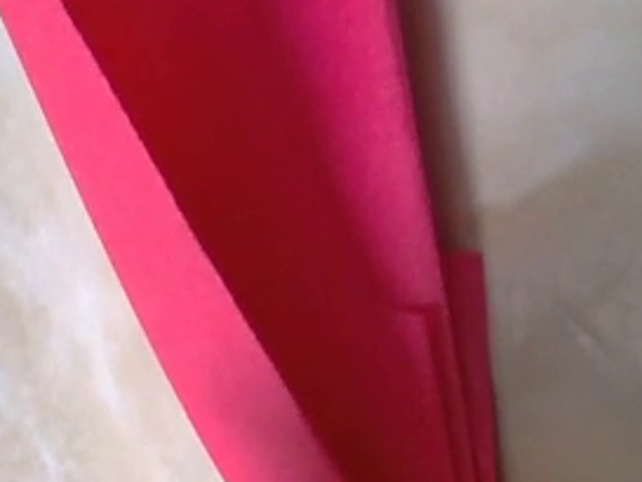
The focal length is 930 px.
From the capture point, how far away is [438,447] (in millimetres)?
68

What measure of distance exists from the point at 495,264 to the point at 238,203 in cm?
2.2

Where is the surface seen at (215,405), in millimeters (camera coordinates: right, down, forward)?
(-10, 16, 89)

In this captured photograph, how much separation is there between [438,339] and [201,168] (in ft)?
0.081

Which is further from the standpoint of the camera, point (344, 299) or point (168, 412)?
point (168, 412)

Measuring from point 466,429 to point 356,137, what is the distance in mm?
23

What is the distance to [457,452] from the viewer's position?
68 millimetres

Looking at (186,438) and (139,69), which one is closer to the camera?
(139,69)

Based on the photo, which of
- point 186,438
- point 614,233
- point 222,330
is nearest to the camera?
point 614,233

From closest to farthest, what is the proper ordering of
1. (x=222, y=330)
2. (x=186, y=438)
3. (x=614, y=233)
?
(x=614, y=233), (x=222, y=330), (x=186, y=438)

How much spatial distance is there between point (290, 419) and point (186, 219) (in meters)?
0.019

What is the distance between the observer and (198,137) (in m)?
0.076

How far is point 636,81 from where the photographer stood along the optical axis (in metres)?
0.054

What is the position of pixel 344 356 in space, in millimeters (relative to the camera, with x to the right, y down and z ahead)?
(2, 9, 72)

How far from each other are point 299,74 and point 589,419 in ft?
0.104

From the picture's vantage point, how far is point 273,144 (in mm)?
72

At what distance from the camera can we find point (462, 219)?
6.6 cm

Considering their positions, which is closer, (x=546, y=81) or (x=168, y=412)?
(x=546, y=81)

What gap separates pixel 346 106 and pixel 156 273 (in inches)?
1.19

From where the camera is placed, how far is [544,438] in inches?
2.53

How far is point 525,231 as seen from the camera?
0.062 m

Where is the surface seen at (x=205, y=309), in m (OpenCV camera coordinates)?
(-0.010, 0.006, 0.083)

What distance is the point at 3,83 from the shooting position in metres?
0.122
